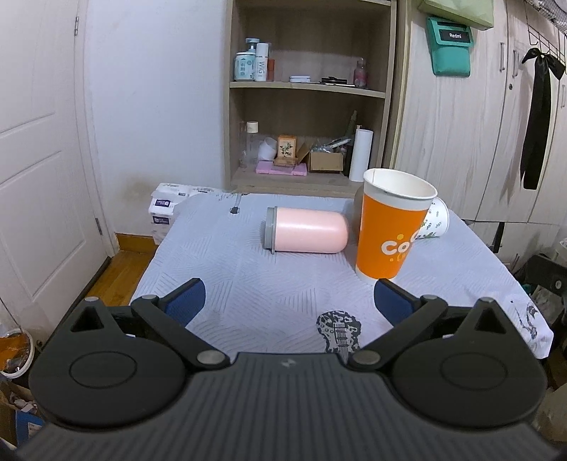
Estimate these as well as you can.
Question: Which direction, left or right as seen in the image, should the pink cup at pixel x=292, y=229 be nudged to get it farther from the orange paper cup at pixel x=396, y=202?
(a) right
(b) left
Answer: (b) left

Question: If the arm is centered on the pink cup at pixel x=292, y=229 and needs to be centered on the orange paper cup at pixel x=396, y=202, does it move right or left in the camera view?
(a) left
(b) right
Answer: (b) right

